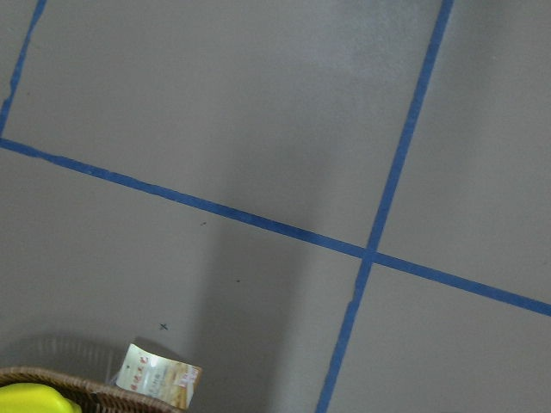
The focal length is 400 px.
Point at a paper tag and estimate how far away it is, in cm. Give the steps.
Position in the image: (169, 380)
Edge pixels: (123, 364), (194, 389)
Size in the image = √((194 - 123)² + (389 - 364)²) = 75 px
Actual size ≈ 7.1 cm
Distance from the camera = focal length · actual size / size in the image = 400 · 7.1 / 75 = 37.9 cm
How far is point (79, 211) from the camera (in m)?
0.399
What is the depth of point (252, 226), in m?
0.379
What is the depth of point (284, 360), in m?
0.369
